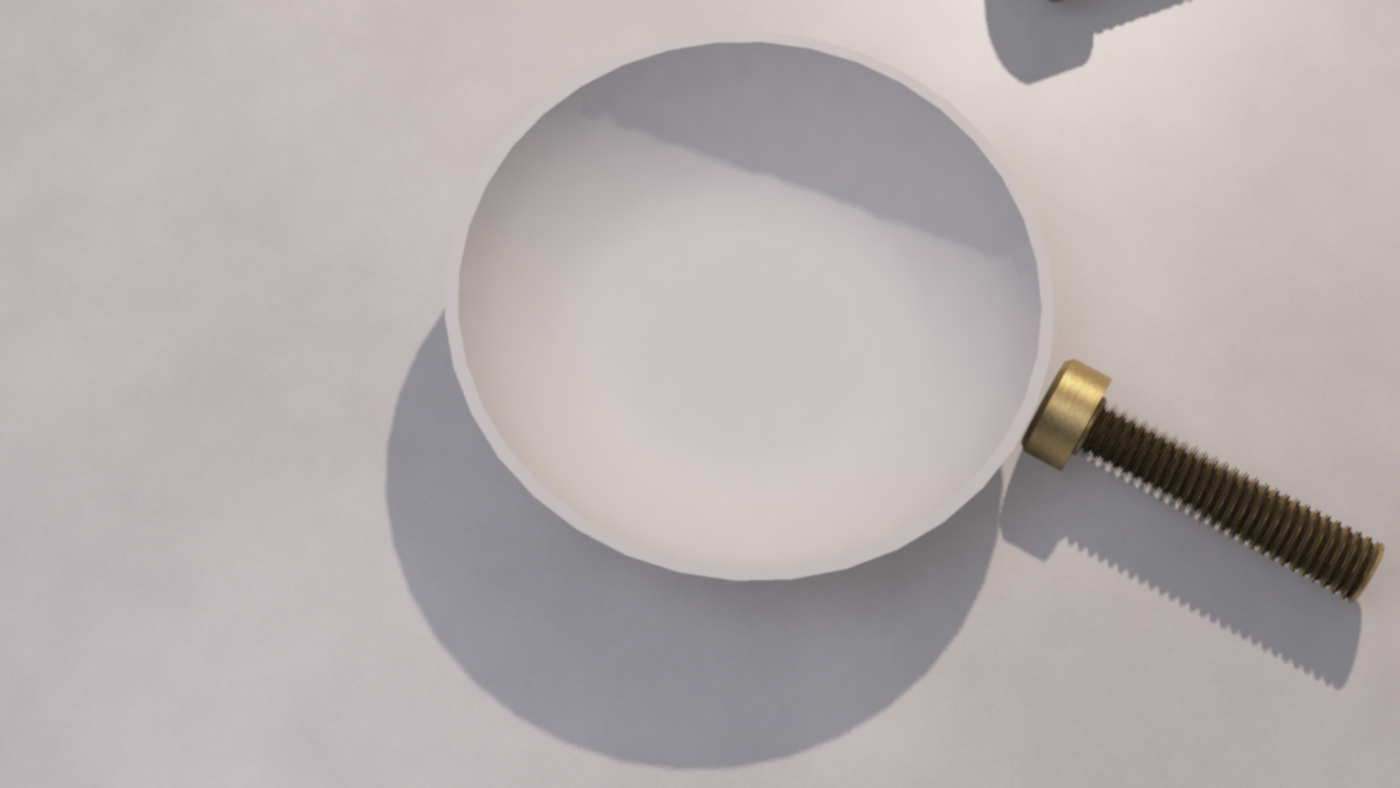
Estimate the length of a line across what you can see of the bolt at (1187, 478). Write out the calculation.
Real size ≈ 8.3 cm
Edge pixels: (1042, 401), (1371, 577)
Size in pixels = √((1371 - 1042)² + (577 - 401)²) = 373 px
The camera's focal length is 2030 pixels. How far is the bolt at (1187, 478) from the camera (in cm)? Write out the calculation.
Depth = focal length × real size / size in pixels = 2030 × 8.3 / 373 = 45.2 cm
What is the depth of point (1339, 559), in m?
0.457
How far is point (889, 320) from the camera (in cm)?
49.3
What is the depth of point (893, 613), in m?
0.468
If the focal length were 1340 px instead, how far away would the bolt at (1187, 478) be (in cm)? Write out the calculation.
Depth = focal length × real size / size in pixels = 1340 × 8.3 / 373 = 29.8 cm
